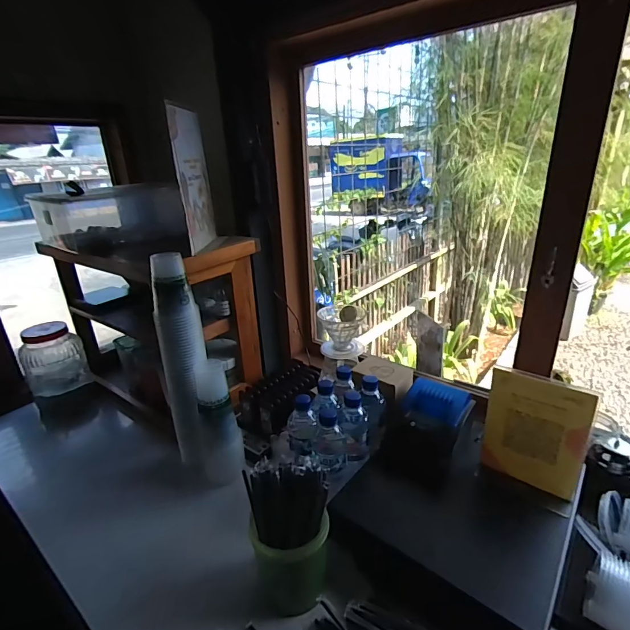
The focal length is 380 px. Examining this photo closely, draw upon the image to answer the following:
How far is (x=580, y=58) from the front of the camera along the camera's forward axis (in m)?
0.610

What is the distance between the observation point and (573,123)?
645 millimetres

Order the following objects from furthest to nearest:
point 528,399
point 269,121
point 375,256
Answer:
point 375,256
point 269,121
point 528,399

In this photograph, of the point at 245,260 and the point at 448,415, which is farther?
the point at 245,260

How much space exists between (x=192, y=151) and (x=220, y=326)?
0.436 m

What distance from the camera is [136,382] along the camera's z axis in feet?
3.439

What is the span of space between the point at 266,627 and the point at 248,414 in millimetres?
456

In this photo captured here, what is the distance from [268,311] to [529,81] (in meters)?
2.294

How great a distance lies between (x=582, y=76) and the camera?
2.015ft

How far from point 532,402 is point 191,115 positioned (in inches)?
34.28

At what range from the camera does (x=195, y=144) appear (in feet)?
2.788

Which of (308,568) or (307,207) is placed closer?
(308,568)

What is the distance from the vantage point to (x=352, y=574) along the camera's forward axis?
59.7cm

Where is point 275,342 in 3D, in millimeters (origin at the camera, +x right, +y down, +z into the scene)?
(-118, 82, 1161)

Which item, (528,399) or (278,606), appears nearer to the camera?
(278,606)

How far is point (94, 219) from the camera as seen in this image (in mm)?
1136

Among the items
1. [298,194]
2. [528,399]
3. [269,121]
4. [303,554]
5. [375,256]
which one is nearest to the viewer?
[303,554]

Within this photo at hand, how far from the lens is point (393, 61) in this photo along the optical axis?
7.270 feet

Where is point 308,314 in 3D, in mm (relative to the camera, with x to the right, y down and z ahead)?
(-20, -3, 1179)

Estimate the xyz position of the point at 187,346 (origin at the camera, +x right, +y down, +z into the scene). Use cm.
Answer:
(-25.5, 6.2, 76.6)

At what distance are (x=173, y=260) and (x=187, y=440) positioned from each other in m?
0.396

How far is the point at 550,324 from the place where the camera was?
76.9 cm

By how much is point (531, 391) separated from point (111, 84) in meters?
1.319
